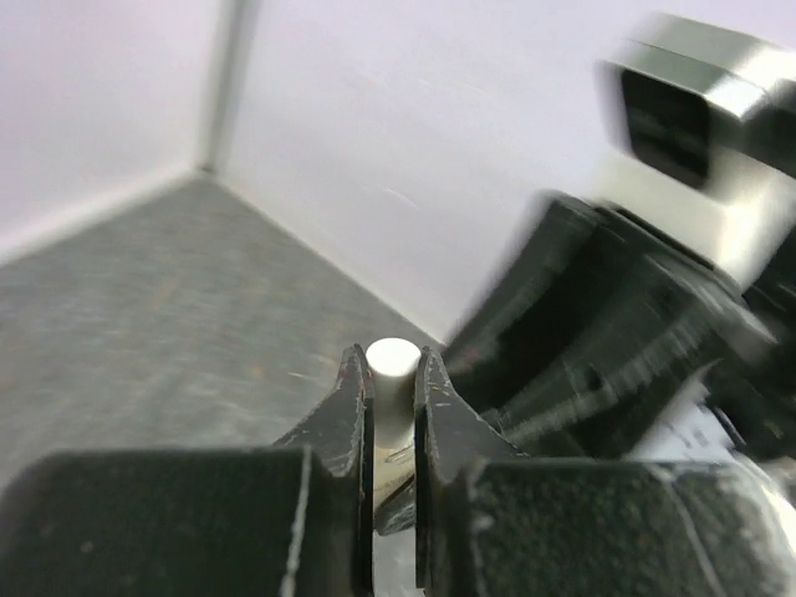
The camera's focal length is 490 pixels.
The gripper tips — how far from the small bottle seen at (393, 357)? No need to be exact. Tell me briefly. Something like 0.02 metres.
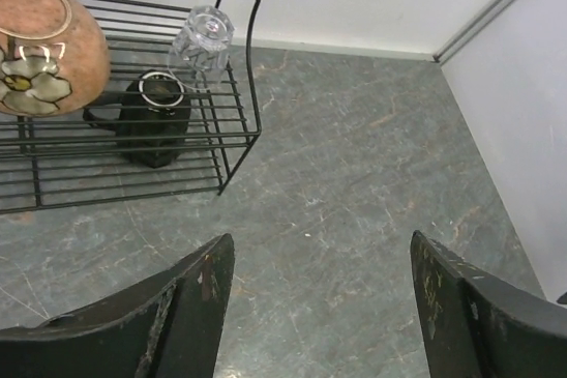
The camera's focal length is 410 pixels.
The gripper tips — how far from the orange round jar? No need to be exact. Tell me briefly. Something like 0.32 metres.
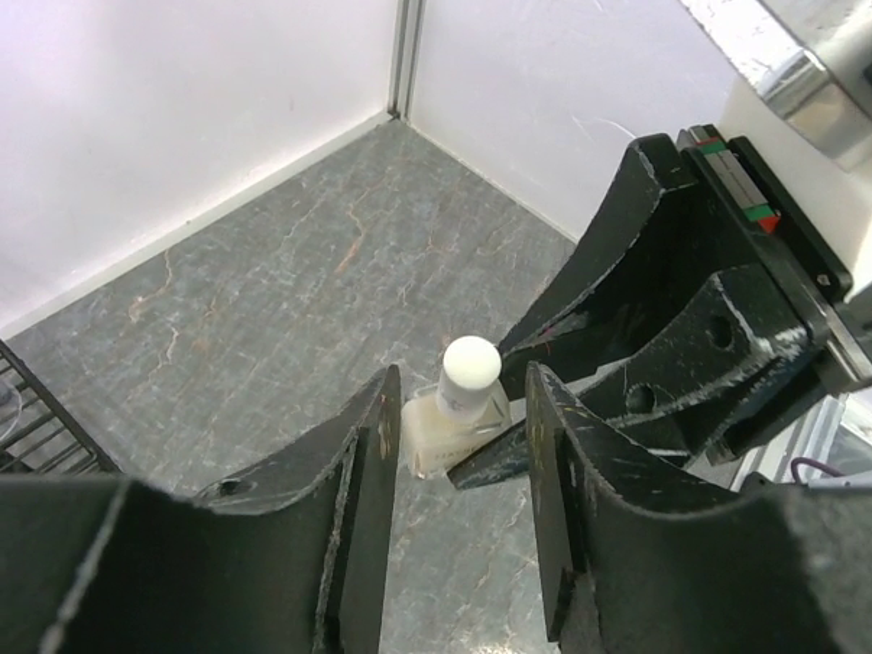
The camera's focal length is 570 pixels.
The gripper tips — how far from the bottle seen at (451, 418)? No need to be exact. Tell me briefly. Something like 0.03 metres.
